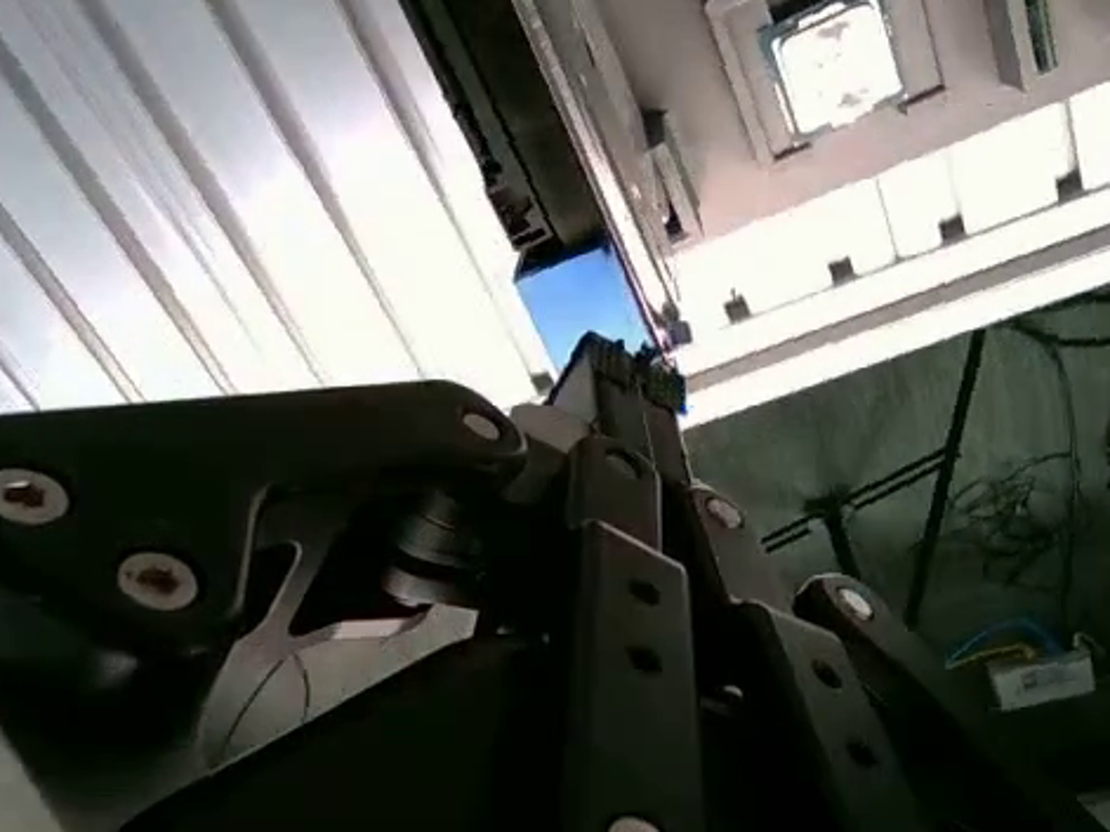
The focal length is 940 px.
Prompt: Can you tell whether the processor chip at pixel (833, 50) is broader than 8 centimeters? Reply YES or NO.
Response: NO

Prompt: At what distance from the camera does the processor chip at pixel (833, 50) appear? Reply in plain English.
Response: Roughly 28.0 centimeters from the viewpoint.

